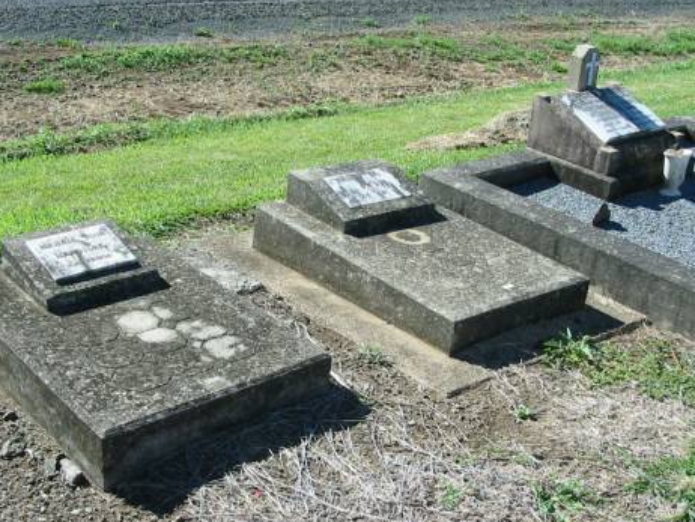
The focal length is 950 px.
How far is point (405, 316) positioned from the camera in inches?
233

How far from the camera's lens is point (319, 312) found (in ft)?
20.3

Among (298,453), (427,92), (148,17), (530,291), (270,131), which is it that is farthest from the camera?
(148,17)

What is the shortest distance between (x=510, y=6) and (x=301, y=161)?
1590cm

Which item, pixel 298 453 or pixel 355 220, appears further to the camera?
pixel 355 220

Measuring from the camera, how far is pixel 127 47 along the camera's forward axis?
15.2 m

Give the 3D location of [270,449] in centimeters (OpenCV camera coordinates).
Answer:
(-38, 92, 465)

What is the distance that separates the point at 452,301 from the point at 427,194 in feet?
8.20

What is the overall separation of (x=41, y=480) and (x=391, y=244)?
304 centimetres

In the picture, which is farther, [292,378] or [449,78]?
[449,78]

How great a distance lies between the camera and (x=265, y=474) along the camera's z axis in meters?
4.45

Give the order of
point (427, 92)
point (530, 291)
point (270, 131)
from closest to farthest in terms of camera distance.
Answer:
point (530, 291), point (270, 131), point (427, 92)

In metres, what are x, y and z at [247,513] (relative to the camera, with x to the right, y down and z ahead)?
(-0.44, 1.12, 4.20)

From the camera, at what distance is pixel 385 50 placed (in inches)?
647

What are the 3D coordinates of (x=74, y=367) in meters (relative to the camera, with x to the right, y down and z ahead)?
(-1.36, 0.53, 4.71)

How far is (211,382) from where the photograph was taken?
4.70 meters

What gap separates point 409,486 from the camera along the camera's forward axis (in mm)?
4442

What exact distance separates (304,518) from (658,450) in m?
1.92

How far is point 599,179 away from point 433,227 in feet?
7.85

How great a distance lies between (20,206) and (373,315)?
3.48 metres

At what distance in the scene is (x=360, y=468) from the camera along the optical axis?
457cm

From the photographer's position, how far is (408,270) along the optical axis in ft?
20.5
